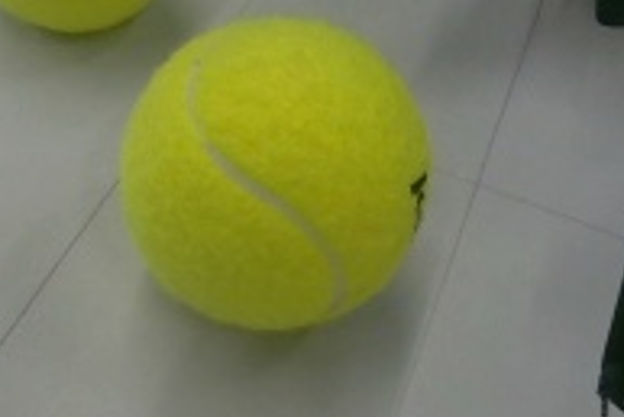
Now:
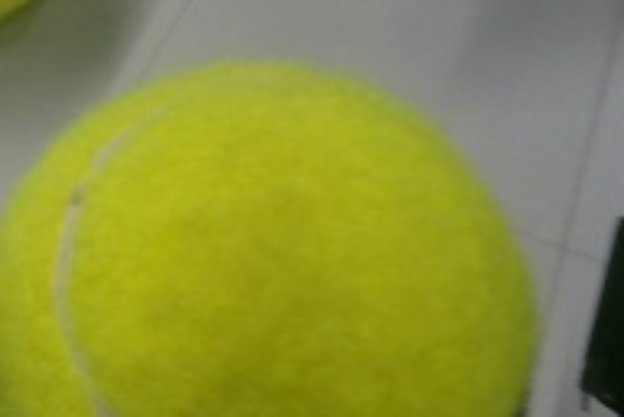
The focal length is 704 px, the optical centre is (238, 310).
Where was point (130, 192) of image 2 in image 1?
[224, 53]
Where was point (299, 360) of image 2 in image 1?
[303, 120]
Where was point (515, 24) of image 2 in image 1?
[452, 52]
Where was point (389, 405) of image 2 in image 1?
[345, 147]
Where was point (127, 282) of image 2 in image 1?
[223, 87]
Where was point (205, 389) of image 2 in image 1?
[259, 130]
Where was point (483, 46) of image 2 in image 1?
[429, 65]
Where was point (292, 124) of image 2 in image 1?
[303, 30]
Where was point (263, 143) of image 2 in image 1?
[288, 35]
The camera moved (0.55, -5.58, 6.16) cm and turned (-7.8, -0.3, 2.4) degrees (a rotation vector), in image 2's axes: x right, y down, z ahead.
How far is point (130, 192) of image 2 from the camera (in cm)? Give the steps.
Match in image 1: (224, 53)
Lens distortion: small
With the camera's turn undone = (224, 53) rotated by (7.8, 0.3, -2.4) degrees = (213, -61)
Disparity in y = -61 - 192 = -253 px
Pixels from centre = -61 - 310 = -371 px
Depth = (focal length * move down - pixels from centre * move ahead) / disparity = (704 * (-5.58) - (-371) * 6.16) / (-253) = (-3928.32 - (-2285.36)) / (-253) = -1642.96 / (-253) = 6.5 cm
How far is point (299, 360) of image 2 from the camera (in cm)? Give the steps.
Match in image 1: (303, 120)
Lens distortion: small
With the camera's turn undone = (303, 120) rotated by (7.8, 0.3, -2.4) degrees = (299, 10)
Disparity in y = 10 - 360 = -350 px
Pixels from centre = 10 - 310 = -300 px
Depth = (focal length * move down - pixels from centre * move ahead) / disparity = (704 * (-5.58) - (-300) * 6.16) / (-350) = (-3928.32 - (-1848)) / (-350) = -2080.32 / (-350) = 5.9 cm
